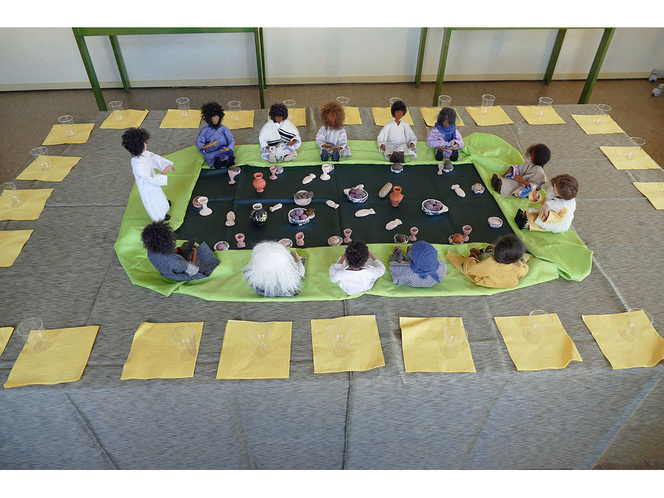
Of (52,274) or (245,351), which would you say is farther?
(52,274)

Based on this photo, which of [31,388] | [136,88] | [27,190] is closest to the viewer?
[31,388]

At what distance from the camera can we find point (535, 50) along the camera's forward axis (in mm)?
6531

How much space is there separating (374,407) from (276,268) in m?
0.92

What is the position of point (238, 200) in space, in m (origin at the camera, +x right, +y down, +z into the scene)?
(-0.73, -0.38, 3.34)

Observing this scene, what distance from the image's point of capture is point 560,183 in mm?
2787

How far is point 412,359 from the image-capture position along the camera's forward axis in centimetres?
223

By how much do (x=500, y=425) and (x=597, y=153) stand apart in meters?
2.71

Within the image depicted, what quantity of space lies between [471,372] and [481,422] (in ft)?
1.32

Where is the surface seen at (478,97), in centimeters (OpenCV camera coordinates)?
(220, -227, 641)

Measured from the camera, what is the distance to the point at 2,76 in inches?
248

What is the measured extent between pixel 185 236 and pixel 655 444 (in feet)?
10.8

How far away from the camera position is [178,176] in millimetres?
3568

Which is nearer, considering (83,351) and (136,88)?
(83,351)

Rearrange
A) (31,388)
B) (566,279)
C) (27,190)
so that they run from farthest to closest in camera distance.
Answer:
(27,190)
(566,279)
(31,388)

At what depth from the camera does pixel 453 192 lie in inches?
134

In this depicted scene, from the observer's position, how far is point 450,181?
11.6ft

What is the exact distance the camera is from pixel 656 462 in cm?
274

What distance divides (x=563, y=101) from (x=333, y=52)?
11.4ft

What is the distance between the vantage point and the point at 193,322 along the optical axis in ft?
7.97

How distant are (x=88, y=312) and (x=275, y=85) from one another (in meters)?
5.17

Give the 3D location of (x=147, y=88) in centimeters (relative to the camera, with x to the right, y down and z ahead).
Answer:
(-283, -247, 656)
